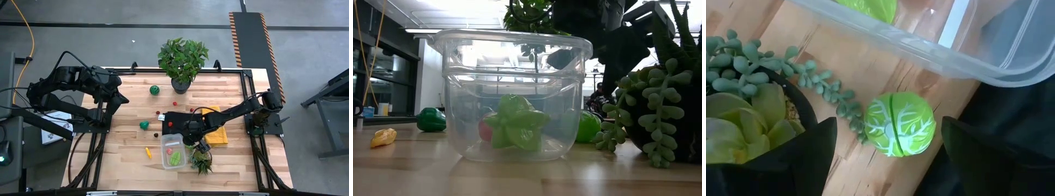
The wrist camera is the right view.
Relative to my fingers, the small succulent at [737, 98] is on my left.
